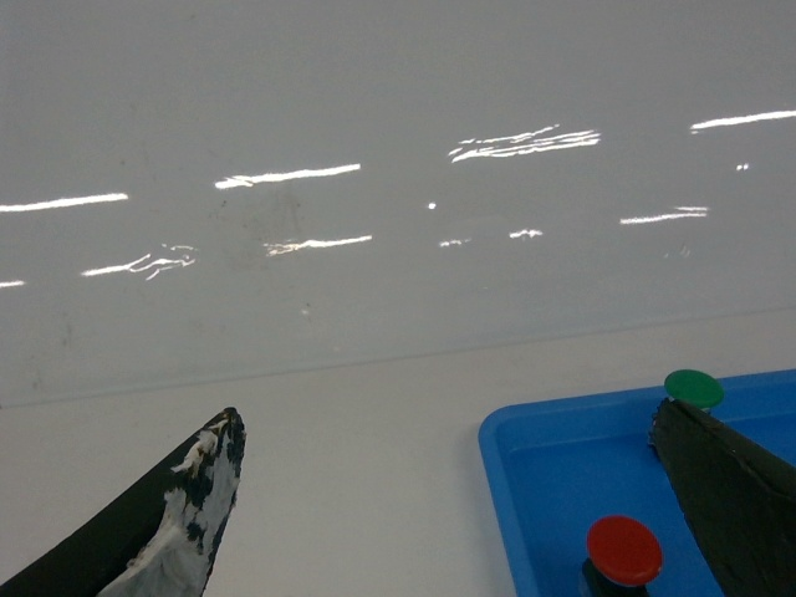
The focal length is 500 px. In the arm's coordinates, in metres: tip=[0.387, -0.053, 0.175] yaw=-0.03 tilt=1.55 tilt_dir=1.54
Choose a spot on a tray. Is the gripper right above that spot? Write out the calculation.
Tray: pixel (567, 463)
Going straight down, the gripper lands: below the image
Gap right in the image ≈ 0.096 m
Gap up in the image ≈ 0.203 m
Image right, in the arm's axes = (cos(yaw), sin(yaw)) = (cos(-0.03), sin(-0.03)) = (1.000, -0.030)
Image up, in the arm's axes = (-sin(yaw), cos(yaw)) = (0.030, 1.000)
Move = gap right × image right + gap up × image up = 0.096 × (1.000, -0.030) + 0.203 × (0.030, 1.000) = (0.102, 0.200) m
Goal = tip + move = (0.387, -0.053) + (0.102, 0.200) = (0.489, 0.147) m
Distance to move = √(0.102² + 0.200²) = 0.225 m
Lined up (within 0.02 m)? 0.225 ≥ 0.02, so no
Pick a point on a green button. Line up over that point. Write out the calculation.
Green button: pixel (692, 386)
Going straight down, the gripper lands: below the image
Gap right in the image ≈ 0.182 m
Gap up in the image ≈ 0.206 m
Image right, in the arm's axes = (cos(yaw), sin(yaw)) = (cos(-0.03), sin(-0.03)) = (1.000, -0.030)
Image up, in the arm's axes = (-sin(yaw), cos(yaw)) = (0.030, 1.000)
Move = gap right × image right + gap up × image up = 0.182 × (1.000, -0.030) + 0.206 × (0.030, 1.000) = (0.188, 0.201) m
Goal = tip + move = (0.387, -0.053) + (0.188, 0.201) = (0.575, 0.148) m
Distance to move = √(0.188² + 0.201²) = 0.275 m
Already lined up (within 0.02 m)? 0.275 ≥ 0.02, so no
